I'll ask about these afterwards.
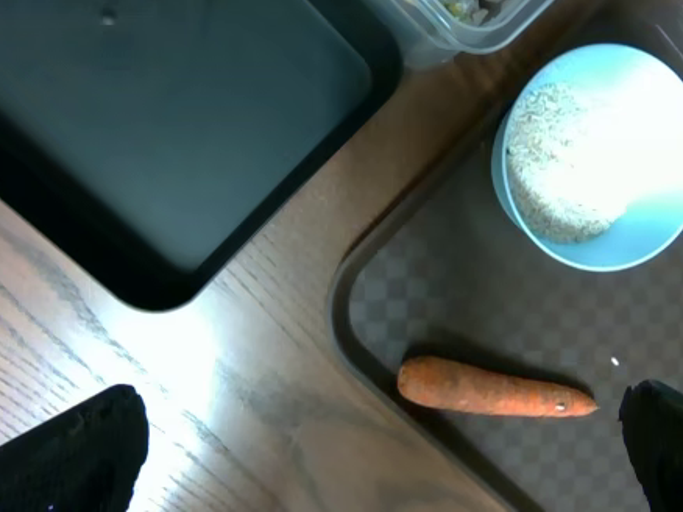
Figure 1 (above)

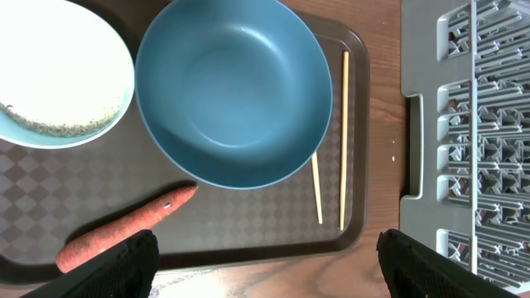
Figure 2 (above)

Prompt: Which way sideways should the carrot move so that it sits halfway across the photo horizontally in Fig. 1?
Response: left

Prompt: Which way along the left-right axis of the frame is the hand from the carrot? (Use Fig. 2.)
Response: right

